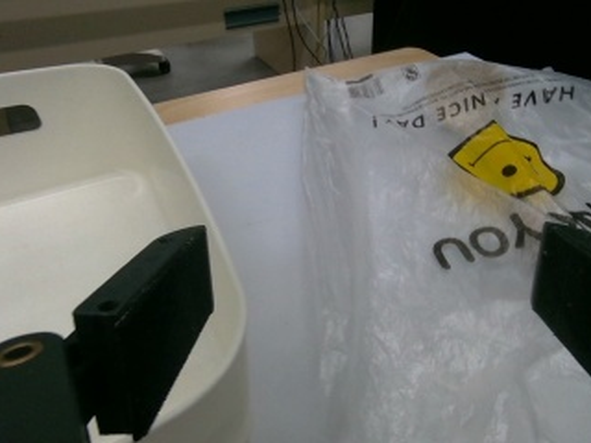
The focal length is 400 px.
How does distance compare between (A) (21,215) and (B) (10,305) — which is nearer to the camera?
(B) (10,305)

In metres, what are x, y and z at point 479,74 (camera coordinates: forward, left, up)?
(0.405, -0.193, 0.154)

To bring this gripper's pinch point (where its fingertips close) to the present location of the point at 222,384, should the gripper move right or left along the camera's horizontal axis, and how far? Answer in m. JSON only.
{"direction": "left", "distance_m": 0.042}

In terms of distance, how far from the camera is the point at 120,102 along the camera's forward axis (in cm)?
30.2

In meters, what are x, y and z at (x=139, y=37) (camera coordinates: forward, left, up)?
(1.334, 0.500, 0.593)

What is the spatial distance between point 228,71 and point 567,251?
208.3cm

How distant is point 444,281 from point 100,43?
1381 mm

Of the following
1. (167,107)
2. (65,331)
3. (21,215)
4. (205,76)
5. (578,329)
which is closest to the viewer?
(578,329)

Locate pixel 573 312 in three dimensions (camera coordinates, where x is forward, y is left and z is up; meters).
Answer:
(0.080, -0.059, -0.020)

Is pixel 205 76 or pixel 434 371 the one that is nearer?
pixel 434 371

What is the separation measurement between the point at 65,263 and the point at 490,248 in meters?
0.295

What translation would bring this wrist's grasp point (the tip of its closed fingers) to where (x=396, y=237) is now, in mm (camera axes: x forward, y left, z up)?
(181, -56, -4)

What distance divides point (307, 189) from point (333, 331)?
13.6cm

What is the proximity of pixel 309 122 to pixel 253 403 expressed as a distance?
28.9cm

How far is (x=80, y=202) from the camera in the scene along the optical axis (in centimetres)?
32.6

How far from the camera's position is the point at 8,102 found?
0.952 feet

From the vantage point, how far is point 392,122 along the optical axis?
39.7cm

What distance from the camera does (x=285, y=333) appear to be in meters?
0.240

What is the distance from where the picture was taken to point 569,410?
0.198m

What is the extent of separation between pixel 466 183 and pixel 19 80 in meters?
0.340

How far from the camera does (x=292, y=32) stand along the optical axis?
158.0 cm

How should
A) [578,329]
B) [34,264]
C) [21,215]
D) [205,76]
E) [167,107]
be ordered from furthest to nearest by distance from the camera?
[205,76] > [167,107] > [21,215] > [34,264] > [578,329]

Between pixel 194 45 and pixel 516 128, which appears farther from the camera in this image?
pixel 194 45

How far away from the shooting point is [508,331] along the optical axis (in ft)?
0.763

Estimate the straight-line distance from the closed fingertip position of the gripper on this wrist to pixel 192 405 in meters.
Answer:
0.068

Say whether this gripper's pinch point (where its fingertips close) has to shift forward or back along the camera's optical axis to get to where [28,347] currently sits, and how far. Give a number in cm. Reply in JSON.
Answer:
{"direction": "back", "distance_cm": 4.9}

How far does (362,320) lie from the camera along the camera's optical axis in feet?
0.798
